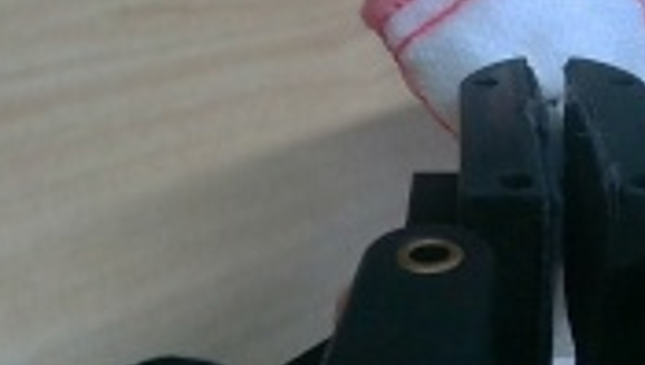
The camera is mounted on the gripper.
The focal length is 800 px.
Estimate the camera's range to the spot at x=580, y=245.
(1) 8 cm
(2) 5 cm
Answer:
(1)
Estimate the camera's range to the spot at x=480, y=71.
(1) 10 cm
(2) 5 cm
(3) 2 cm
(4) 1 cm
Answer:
(1)
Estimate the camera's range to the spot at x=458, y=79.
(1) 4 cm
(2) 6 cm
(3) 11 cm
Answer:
(3)
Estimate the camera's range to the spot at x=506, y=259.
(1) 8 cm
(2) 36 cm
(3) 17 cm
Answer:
(1)
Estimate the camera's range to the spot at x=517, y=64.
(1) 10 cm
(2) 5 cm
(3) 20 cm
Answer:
(1)
